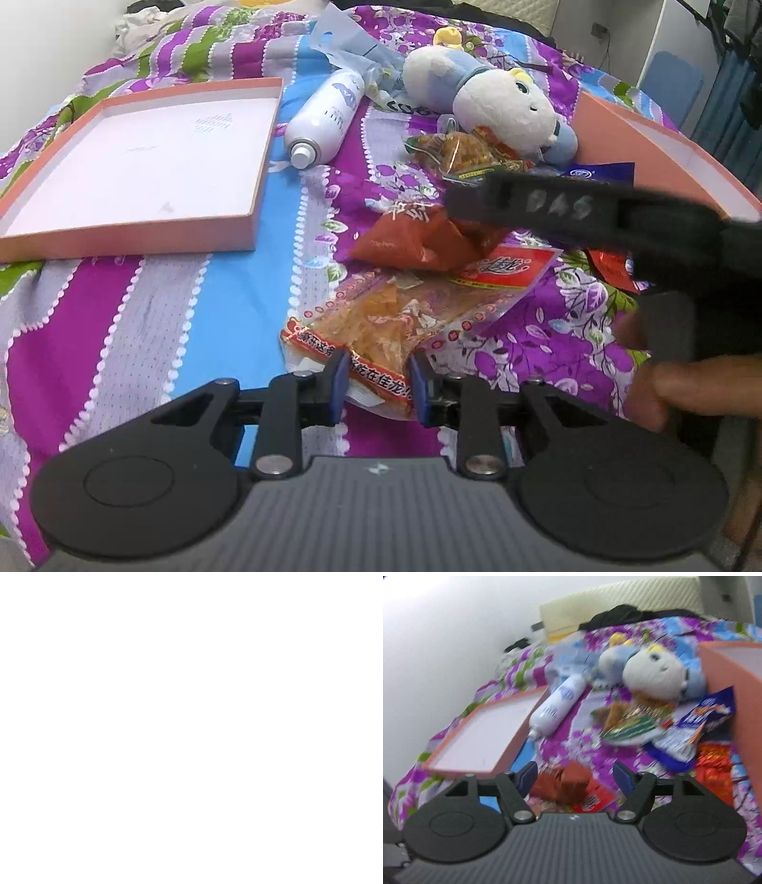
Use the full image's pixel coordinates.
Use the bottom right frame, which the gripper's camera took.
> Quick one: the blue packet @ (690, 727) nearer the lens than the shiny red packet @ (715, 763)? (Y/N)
N
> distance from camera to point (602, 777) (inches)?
Looks like 8.6 inches.
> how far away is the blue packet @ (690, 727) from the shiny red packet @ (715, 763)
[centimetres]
Looks like 7.0 centimetres.
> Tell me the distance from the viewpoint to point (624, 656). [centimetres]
Somewhere near 36.2 centimetres.
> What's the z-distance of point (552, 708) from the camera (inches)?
Roughly 14.3 inches from the viewpoint.
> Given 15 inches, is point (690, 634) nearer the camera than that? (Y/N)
N
